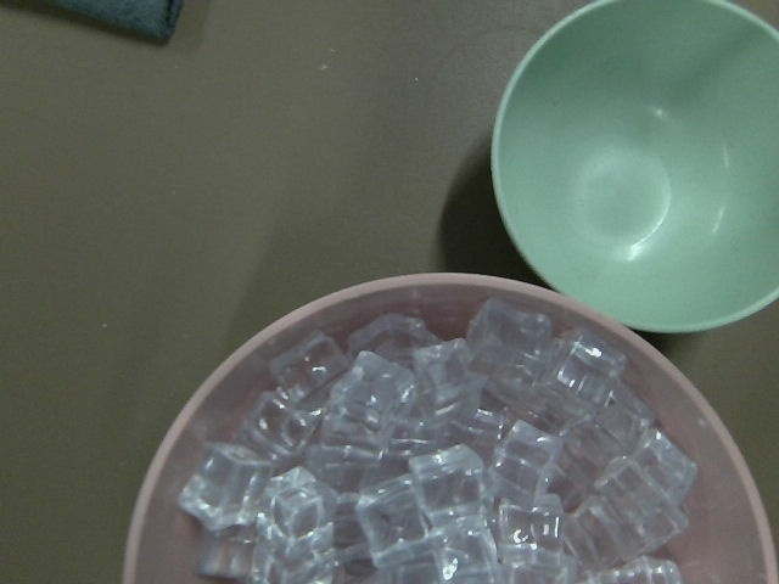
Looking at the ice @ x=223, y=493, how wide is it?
Around 2.6 cm across.
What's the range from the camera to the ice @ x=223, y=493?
20.4 cm or so.
